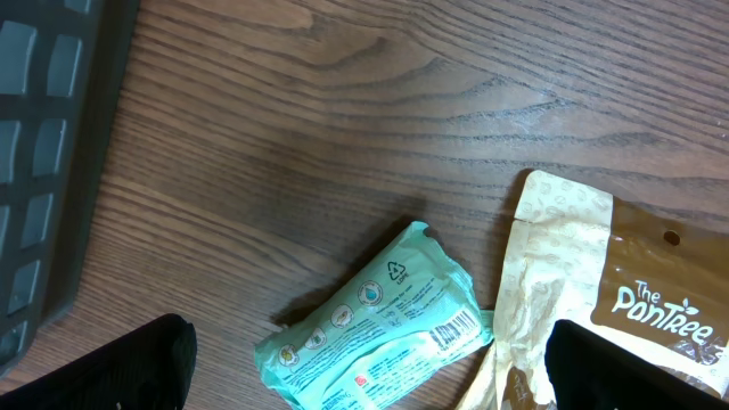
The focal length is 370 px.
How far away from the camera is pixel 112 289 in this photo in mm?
236

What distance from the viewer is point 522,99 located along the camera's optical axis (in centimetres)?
18.8

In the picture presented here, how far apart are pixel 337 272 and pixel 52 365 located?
0.215m

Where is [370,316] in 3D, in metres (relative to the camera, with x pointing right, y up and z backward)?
(0.002, -0.056, -0.189)

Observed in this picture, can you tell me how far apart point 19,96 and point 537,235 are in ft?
0.742

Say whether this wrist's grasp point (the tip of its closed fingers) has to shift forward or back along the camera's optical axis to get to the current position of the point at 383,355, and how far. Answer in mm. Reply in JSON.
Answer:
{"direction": "forward", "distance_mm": 105}

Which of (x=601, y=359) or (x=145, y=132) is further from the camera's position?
(x=145, y=132)

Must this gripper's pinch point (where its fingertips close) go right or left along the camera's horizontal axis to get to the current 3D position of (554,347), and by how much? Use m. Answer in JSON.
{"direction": "right", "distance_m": 0.049}

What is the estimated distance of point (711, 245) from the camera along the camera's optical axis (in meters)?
0.184

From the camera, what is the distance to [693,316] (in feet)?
0.560

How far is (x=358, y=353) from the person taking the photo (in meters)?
0.198

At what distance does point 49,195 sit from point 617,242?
26.9 cm

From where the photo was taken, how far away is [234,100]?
0.203 meters

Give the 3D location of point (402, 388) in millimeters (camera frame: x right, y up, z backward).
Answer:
(20, -102, -205)

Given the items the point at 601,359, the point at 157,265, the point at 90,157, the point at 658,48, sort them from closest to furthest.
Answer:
the point at 601,359
the point at 658,48
the point at 90,157
the point at 157,265

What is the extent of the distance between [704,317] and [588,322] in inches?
2.13

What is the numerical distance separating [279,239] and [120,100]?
0.121 meters

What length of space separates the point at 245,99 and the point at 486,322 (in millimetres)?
180

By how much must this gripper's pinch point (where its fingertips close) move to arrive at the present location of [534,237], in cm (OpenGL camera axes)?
(8.3, 1.8, -8.4)

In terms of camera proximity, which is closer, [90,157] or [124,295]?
[90,157]

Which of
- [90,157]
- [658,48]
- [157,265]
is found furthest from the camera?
[157,265]

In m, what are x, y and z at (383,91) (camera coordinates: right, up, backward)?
(0.009, 0.060, -0.194)

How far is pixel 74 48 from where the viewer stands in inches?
6.17

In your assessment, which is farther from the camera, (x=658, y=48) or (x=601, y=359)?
(x=658, y=48)

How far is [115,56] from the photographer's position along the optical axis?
195 mm

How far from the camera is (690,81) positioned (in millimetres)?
178

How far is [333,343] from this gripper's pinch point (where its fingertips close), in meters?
0.106
